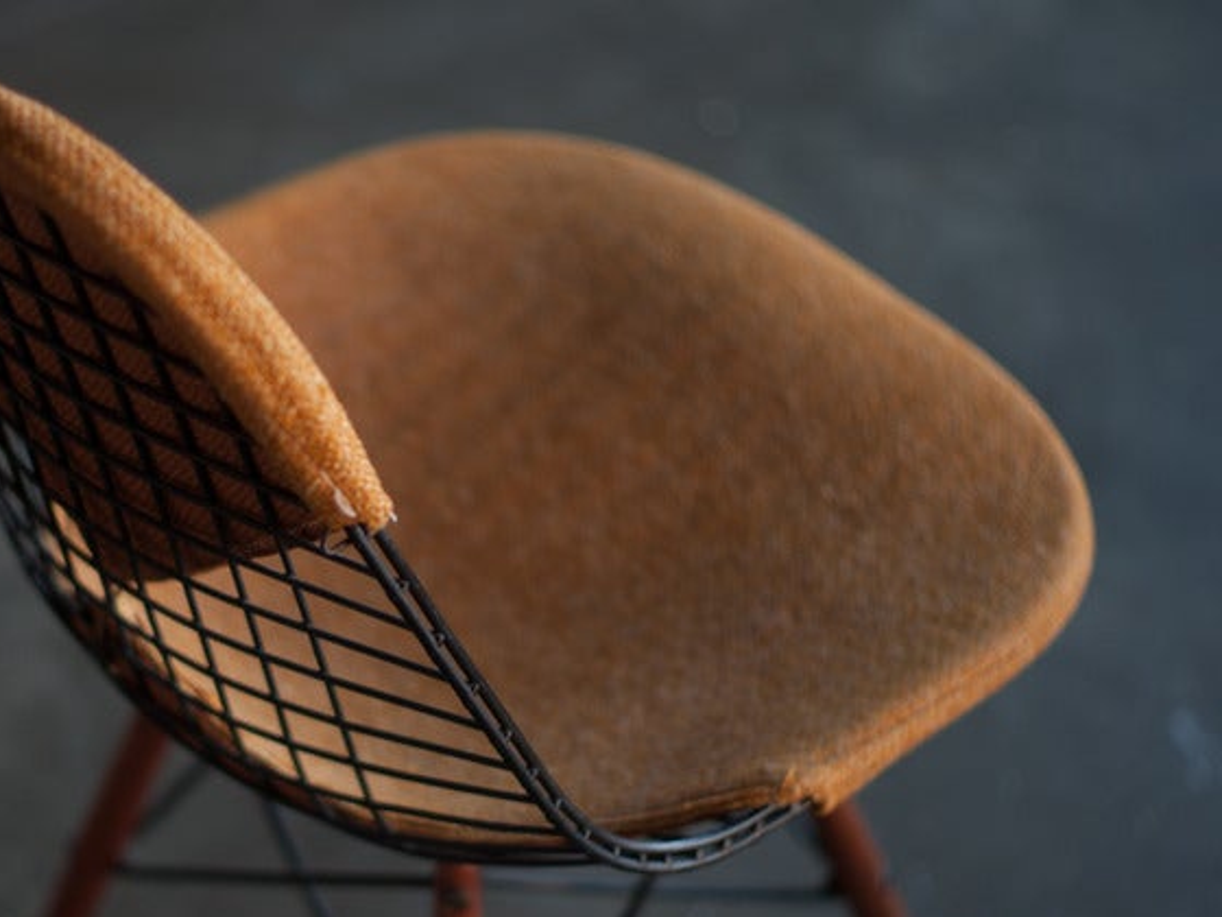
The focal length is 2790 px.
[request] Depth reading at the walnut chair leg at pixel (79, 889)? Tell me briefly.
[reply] 1.47m, roughly.
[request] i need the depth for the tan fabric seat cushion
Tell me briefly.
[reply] Roughly 1.29m.
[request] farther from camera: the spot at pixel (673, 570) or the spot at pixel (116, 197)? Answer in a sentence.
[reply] The spot at pixel (673, 570) is further away.
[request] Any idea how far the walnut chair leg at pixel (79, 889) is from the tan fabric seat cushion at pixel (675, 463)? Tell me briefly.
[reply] ~0.41m
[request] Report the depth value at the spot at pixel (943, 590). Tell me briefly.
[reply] Roughly 1.21m.
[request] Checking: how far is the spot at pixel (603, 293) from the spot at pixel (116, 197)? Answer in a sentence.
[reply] It's about 0.45m.
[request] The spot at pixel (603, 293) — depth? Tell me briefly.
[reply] Close to 1.34m.
